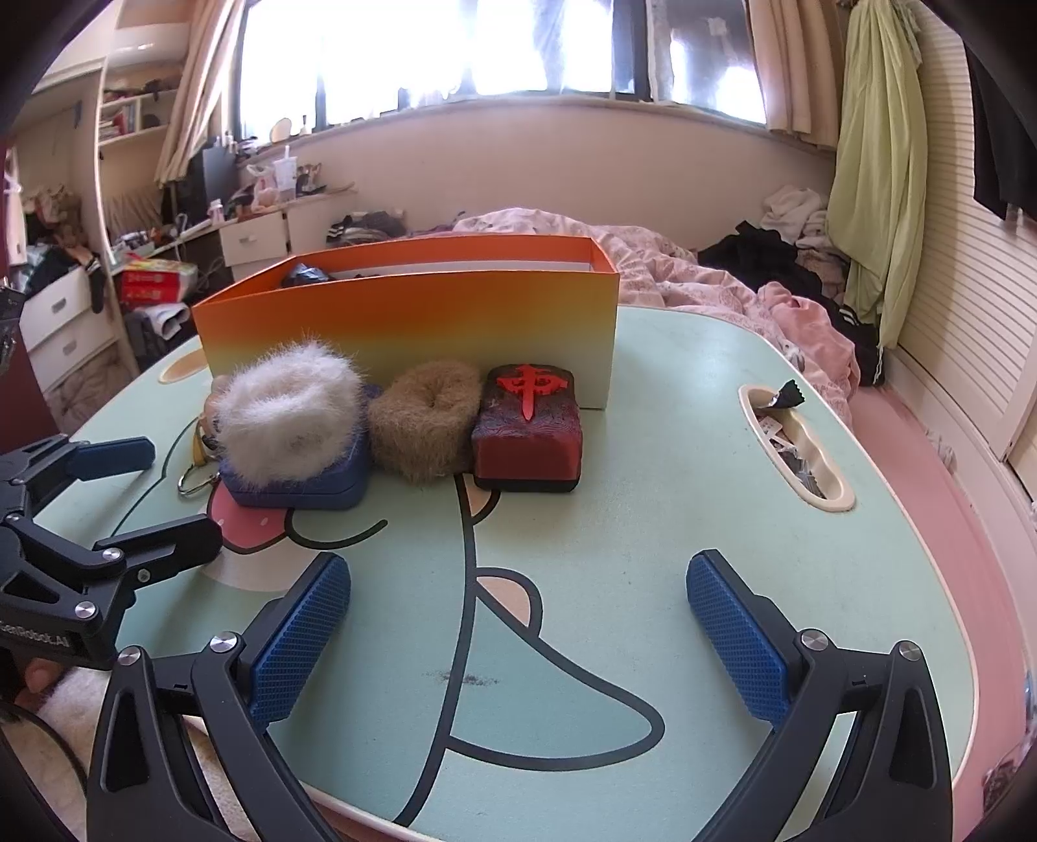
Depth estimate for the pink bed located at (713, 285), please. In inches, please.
22.7
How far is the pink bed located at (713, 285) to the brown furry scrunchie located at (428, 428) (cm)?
62.3
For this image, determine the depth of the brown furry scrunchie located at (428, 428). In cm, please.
13.8
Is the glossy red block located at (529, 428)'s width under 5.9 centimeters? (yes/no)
yes
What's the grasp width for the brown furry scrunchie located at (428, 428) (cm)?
4.0
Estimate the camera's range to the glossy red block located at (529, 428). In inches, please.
5.4
